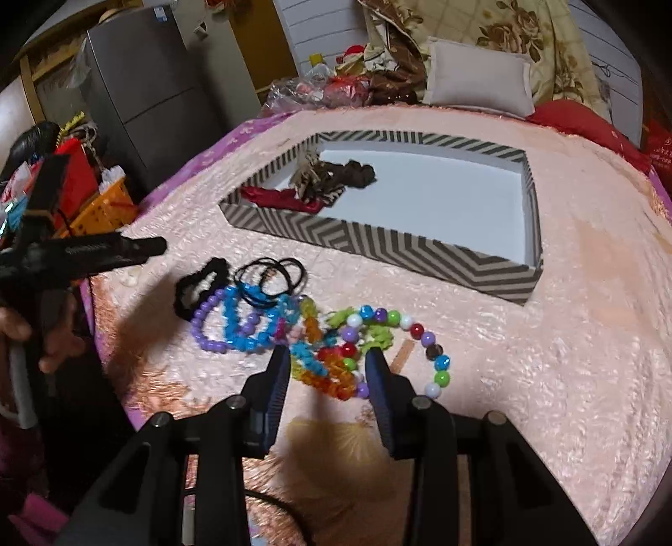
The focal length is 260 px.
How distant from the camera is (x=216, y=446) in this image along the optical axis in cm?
5.7

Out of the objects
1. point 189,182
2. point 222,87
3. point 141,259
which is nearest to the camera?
point 141,259

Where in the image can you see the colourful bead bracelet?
[402, 336]

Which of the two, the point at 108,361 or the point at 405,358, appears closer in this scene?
the point at 405,358

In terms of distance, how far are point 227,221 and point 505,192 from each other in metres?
0.35

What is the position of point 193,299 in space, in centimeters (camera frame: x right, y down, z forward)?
(-13.2, 1.2, 23.7)

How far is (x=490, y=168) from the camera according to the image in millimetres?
258

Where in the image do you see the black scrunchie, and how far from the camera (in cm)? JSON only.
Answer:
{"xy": [197, 285], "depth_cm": 25.0}

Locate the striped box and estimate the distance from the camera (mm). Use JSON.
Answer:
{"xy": [377, 243], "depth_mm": 188}

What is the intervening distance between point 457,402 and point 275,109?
104.6 centimetres

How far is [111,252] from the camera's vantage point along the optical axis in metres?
0.14

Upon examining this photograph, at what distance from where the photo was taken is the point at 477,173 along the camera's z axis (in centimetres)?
25.6

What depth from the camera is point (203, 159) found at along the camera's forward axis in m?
0.66

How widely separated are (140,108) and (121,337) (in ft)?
4.29

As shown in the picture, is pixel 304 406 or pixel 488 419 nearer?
pixel 488 419

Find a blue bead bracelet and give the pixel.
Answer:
[248,323]

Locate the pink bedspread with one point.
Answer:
(566,369)

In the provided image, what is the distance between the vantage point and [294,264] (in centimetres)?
23.1

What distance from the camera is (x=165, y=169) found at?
1089 millimetres

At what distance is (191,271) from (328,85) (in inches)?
37.70

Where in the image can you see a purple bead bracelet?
(206,323)

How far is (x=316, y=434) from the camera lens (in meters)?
0.13

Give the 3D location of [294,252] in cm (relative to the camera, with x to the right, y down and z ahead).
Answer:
(-2.8, -3.3, 24.3)
